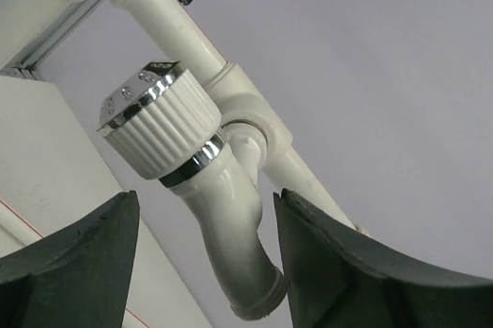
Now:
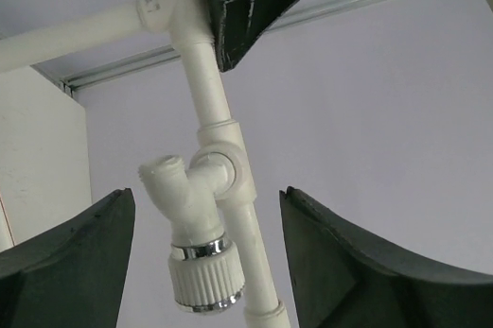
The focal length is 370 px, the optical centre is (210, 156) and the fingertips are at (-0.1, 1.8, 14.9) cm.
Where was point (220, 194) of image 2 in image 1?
[261, 167]
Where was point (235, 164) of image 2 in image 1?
[261, 126]
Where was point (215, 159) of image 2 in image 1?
[235, 133]
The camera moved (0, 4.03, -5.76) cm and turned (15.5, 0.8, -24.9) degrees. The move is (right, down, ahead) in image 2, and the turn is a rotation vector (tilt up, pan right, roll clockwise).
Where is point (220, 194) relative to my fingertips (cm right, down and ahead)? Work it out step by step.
Same point in image 1: (261, 167)
Lens distortion: small
With the camera's turn undone = (261, 167) rotated by (-15.5, -0.8, 24.9) degrees = (226, 288)
Shift in y = 288 - 194 = 94 px
Pixels from centre = 288 - 156 = 132 px
Depth = (focal length × move down - pixels from centre × move ahead) / shift = (370 × 4.03 - 132 × (-5.76)) / 94 = (1491.1 - (-760.32)) / 94 = 2251.42 / 94 = 24.0 cm
Right of the camera = (x - centre x) × depth / focal length = (220 - 210) × 24.0 / 370 = 0.6 cm
Down from the camera = (y - centre y) × depth / focal length = (194 - 156) × 24.0 / 370 = 2.5 cm
Offset = (right, down, depth) - fingertips = (0.6, 2.5, 24.0) - (-0.1, 1.8, 14.9) = (0.7, 0.7, 9.1) cm
Between the fingers? no
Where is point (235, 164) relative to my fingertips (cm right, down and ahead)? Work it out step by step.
Same point in image 1: (261, 126)
Lens distortion: small
With the camera's turn undone = (261, 126) rotated by (-15.5, -0.8, 24.9) degrees = (243, 248)
Shift in y = 248 - 164 = 84 px
Pixels from centre = 248 - 156 = 92 px
Depth = (focal length × move down - pixels from centre × move ahead) / shift = (370 × 4.03 - 92 × (-5.76)) / 84 = (1491.1 - (-529.92)) / 84 = 2021.02 / 84 = 24.1 cm
Right of the camera = (x - centre x) × depth / focal length = (235 - 210) × 24.1 / 370 = 1.6 cm
Down from the camera = (y - centre y) × depth / focal length = (164 - 156) × 24.1 / 370 = 0.5 cm
Offset = (right, down, depth) - fingertips = (1.6, 0.5, 24.1) - (-0.1, 1.8, 14.9) = (1.7, -1.3, 9.2) cm
Between the fingers? no
